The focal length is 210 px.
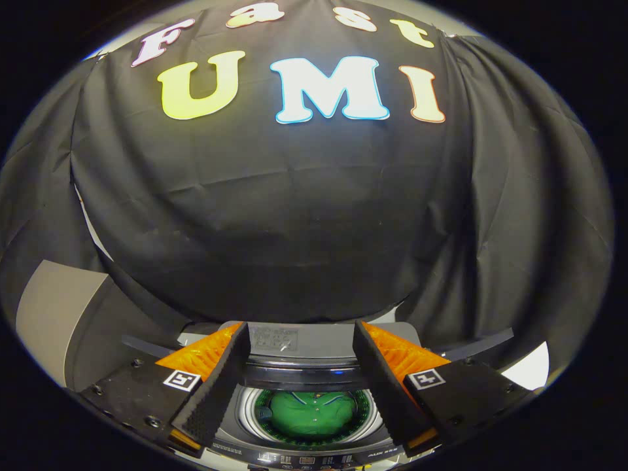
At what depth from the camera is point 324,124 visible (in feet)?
1.91

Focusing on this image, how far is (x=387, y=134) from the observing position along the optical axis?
2.006 ft

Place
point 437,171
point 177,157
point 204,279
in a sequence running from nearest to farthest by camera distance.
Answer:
1. point 177,157
2. point 437,171
3. point 204,279

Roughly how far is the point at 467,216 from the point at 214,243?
0.97 meters

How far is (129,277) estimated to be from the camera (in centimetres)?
70.6

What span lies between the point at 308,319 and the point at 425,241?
715 mm

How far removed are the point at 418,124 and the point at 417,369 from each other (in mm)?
814

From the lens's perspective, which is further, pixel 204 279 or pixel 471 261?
pixel 204 279

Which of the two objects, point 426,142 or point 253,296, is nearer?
point 426,142

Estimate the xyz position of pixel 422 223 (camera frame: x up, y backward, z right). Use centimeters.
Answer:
(6.3, -82.3, 45.7)

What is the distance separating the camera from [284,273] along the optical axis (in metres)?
0.84

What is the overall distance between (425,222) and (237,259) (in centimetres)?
79.1

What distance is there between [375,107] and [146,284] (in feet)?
4.12

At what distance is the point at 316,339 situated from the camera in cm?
32.2

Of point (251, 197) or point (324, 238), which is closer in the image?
point (251, 197)

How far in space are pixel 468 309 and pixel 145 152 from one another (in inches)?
54.96

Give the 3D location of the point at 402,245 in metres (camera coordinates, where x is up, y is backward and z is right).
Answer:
(-0.046, -0.861, 0.379)

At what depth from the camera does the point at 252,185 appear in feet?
2.16

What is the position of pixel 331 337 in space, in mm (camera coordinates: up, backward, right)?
(-199, -328, 31)

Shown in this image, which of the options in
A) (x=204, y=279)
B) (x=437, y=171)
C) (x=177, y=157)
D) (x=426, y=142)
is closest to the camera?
(x=177, y=157)

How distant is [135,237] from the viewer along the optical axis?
65.1 cm

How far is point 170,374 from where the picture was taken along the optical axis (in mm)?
58

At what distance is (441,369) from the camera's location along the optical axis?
0.07m
